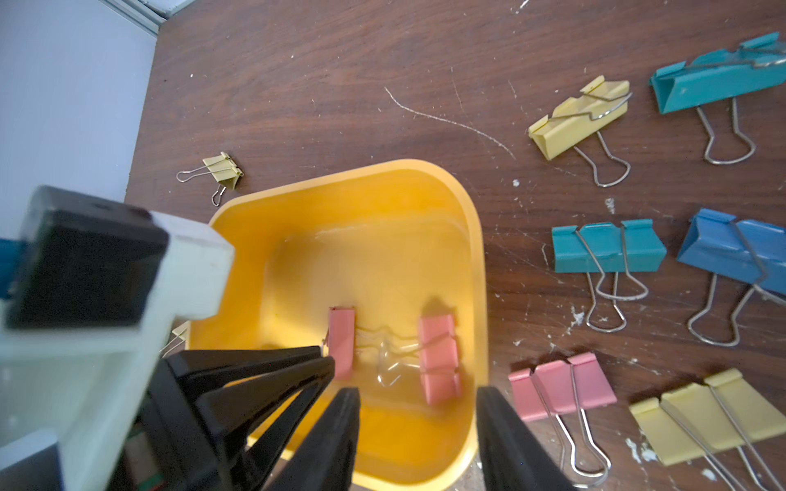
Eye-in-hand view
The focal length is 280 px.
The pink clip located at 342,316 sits 143 mm from the gripper's fingertips.
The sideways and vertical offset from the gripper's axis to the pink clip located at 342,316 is 52 mm to the left and 62 mm down.
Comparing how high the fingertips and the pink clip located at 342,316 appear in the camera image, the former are lower.
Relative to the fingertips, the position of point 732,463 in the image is lower.
